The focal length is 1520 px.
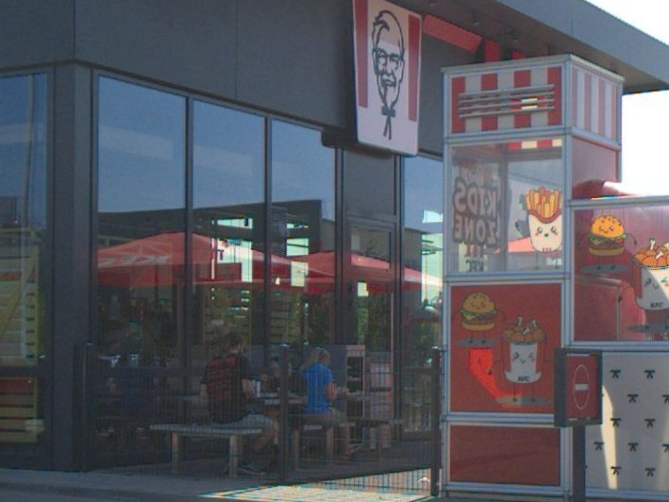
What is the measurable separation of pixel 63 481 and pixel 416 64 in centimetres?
939

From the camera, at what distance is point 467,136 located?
1372 cm

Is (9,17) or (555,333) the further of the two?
(9,17)

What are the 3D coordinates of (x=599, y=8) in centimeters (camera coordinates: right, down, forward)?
(419, -364, 2418)

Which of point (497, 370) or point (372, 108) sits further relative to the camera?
point (372, 108)

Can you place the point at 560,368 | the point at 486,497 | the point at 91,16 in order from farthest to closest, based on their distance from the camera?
the point at 91,16, the point at 486,497, the point at 560,368

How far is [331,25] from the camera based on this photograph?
20.2 metres

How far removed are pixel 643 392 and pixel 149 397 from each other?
768 cm

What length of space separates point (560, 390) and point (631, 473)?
102cm

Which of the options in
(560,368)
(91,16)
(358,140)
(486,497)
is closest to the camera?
(560,368)

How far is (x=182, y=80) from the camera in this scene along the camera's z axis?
17470 millimetres

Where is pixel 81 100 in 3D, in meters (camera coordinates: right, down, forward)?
(-2.66, -1.50, 16.20)

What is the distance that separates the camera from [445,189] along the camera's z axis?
13.8 meters

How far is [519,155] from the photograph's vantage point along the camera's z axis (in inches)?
583

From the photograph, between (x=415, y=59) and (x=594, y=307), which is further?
(x=415, y=59)

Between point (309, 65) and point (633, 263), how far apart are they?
751cm

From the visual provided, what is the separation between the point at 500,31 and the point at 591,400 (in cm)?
1206

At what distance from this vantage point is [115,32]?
16.5 meters

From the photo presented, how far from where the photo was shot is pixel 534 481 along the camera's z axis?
1328 centimetres

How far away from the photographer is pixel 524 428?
13.4 metres

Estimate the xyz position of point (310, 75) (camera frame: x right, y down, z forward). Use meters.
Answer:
(-0.30, -2.16, 19.82)

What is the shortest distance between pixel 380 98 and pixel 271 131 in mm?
2564

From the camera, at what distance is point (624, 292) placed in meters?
14.2
